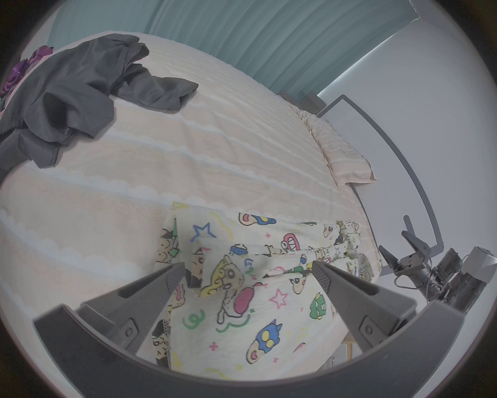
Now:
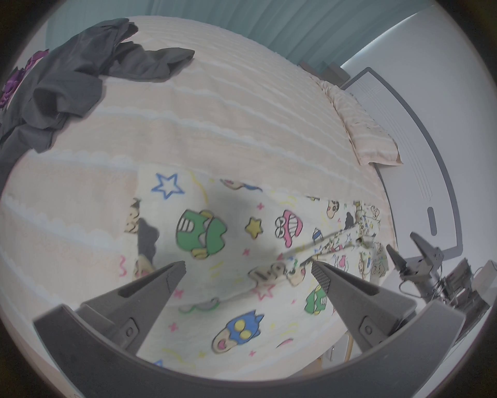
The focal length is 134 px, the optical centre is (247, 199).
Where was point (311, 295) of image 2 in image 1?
[313, 302]
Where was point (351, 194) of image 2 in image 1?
[333, 214]
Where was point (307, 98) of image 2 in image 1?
[290, 130]
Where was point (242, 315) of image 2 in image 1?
[266, 326]
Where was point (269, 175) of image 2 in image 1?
[270, 205]
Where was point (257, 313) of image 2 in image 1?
[277, 323]
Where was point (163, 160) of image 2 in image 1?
[186, 193]
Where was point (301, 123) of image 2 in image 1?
[288, 155]
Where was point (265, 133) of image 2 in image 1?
[263, 167]
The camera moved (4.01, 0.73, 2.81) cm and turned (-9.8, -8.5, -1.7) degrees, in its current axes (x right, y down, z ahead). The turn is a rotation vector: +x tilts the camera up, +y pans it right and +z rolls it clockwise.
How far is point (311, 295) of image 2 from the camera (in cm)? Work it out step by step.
In image 1: (313, 302)
Lens distortion: too large to triangulate
Depth by eye: about 15.0 cm
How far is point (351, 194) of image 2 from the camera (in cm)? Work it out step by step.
In image 1: (333, 214)
Lens distortion: too large to triangulate
Depth by eye: about 32.2 cm
